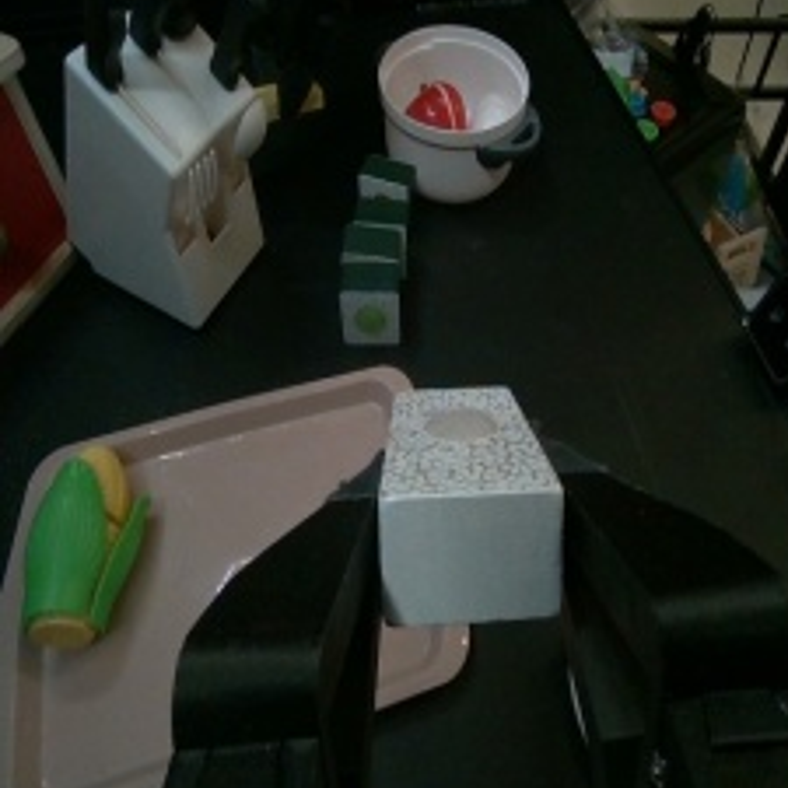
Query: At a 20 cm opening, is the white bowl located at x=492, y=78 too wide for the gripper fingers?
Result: no
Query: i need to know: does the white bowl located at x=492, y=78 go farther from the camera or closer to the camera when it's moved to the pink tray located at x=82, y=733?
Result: closer
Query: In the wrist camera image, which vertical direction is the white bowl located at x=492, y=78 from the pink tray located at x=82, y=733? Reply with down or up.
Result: up
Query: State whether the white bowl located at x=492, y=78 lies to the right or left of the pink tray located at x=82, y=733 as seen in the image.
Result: right
